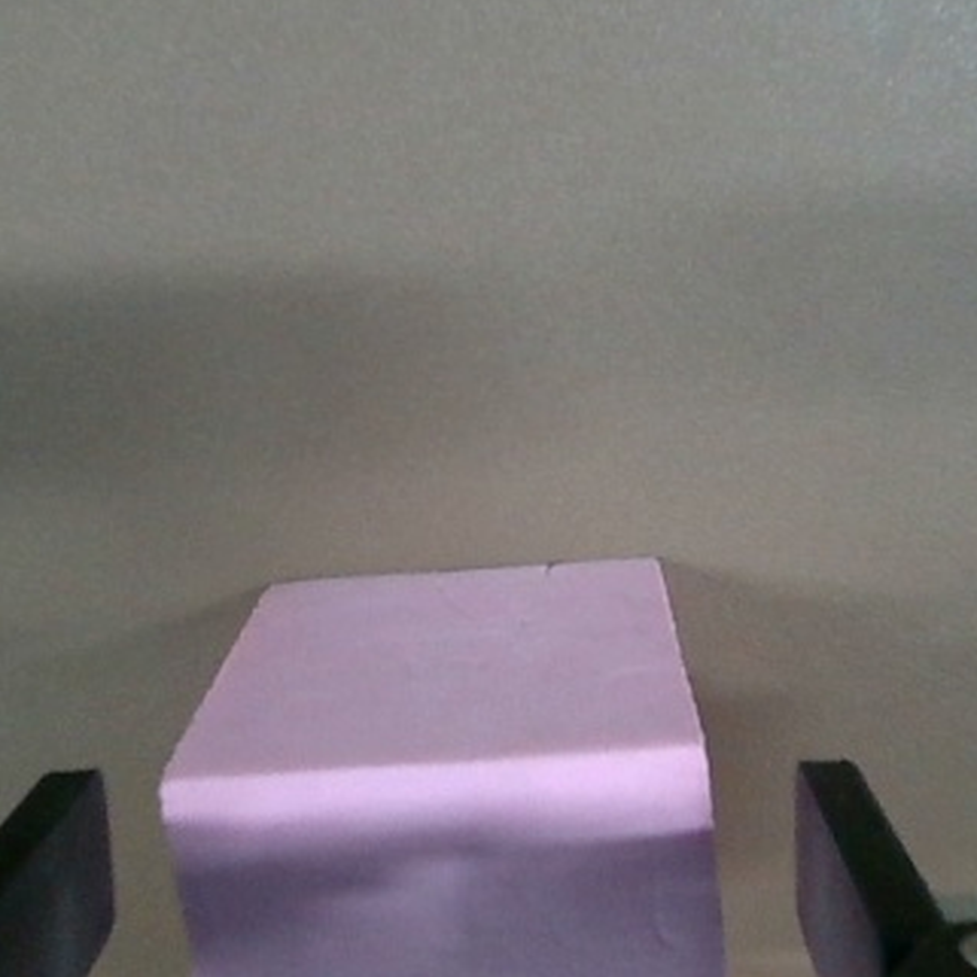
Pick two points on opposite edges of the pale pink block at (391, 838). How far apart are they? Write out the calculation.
Physical size ~ 5.8 cm
Edges: (172, 853), (712, 817)
Apparent size = sqrt((712 - 172)**2 + (853 - 817)**2) = 541 px
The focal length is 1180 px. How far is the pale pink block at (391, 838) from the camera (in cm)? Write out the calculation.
Distance = focal length * physical size / apparent size = 1180 * 5.8 / 541 = 12.7 cm
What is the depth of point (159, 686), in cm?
18.8
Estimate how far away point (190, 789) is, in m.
0.126
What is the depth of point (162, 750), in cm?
19.0
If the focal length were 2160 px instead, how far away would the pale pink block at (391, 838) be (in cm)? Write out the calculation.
Distance = focal length * physical size / apparent size = 2160 * 5.8 / 541 = 23.2 cm
